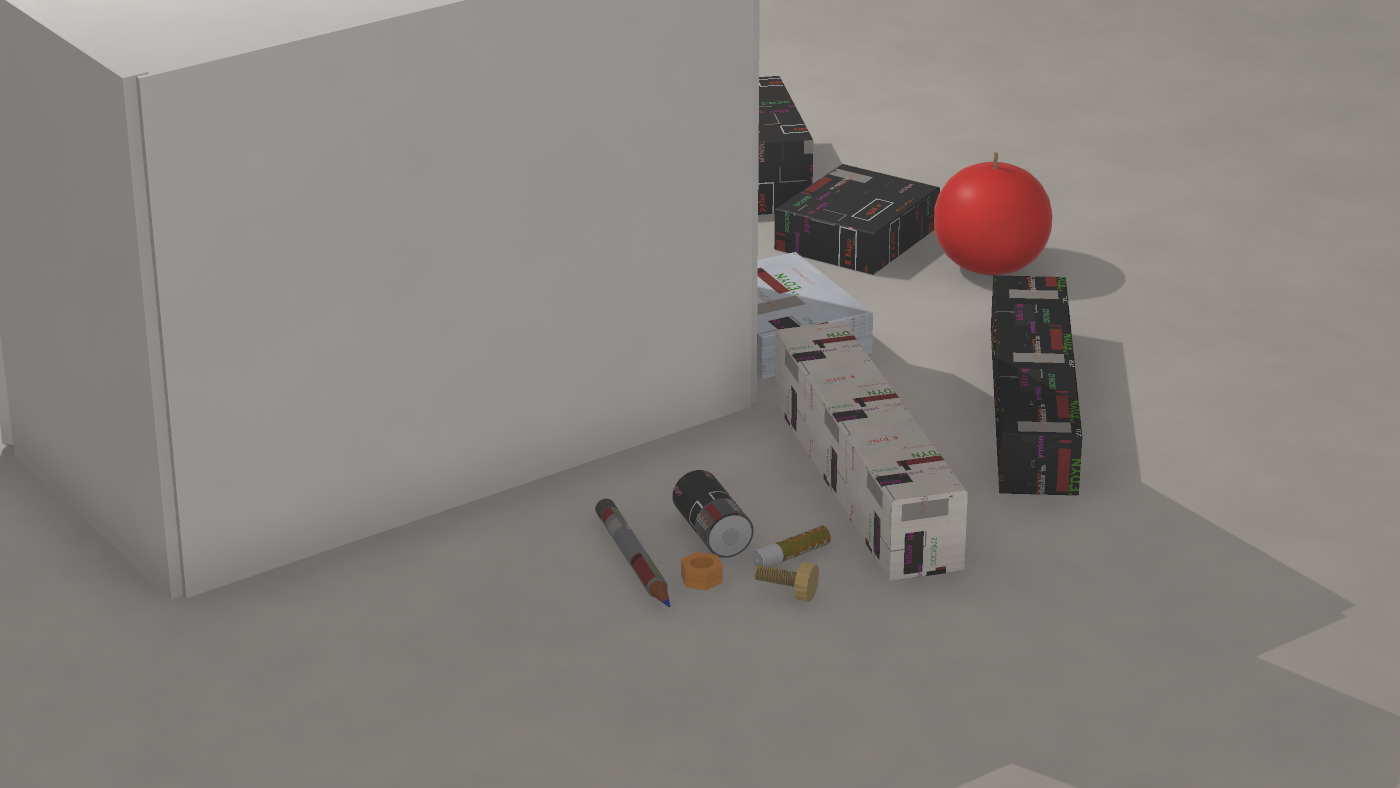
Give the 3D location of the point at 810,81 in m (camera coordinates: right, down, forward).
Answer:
(0.078, -0.220, 2.186)

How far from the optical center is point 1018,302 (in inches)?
70.18

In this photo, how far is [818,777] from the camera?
142.3cm

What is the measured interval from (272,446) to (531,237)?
174mm

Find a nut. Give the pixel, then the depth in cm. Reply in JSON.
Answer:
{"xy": [701, 571], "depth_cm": 156.7}

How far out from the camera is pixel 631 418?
66.82 inches

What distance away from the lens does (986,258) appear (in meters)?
1.87

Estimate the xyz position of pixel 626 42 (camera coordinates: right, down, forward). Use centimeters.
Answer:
(-3.8, -18.1, 159.6)

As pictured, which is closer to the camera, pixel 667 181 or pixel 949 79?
pixel 667 181

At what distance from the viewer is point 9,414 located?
169.4cm

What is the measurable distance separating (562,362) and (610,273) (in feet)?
0.18

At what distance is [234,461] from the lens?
1550 mm

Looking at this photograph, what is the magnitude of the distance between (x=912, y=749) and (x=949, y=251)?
51.1 centimetres

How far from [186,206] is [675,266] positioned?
0.30 metres

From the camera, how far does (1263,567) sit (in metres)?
1.59

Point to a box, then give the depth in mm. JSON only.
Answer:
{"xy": [1035, 387], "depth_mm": 1688}

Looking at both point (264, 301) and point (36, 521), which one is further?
point (36, 521)

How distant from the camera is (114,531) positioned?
1.60 metres
